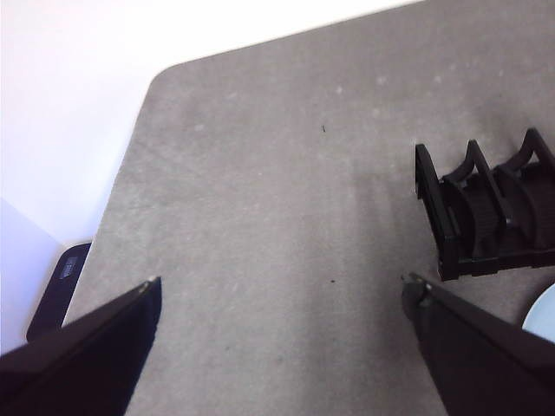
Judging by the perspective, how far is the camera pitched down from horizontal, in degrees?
49
